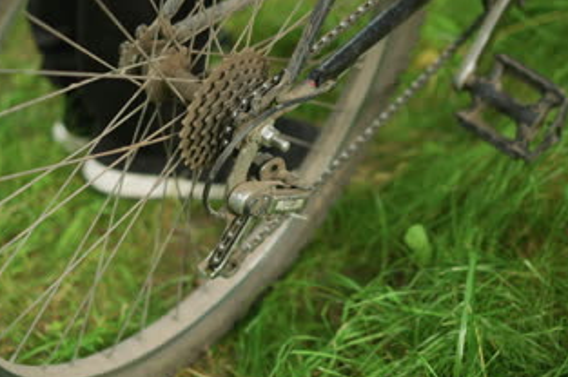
The bicycle pedal located at [519, 113] is approximately 90 mm in width.
From where the picture was taken, the bicycle pedal located at [519, 113] is about 1111 mm away.
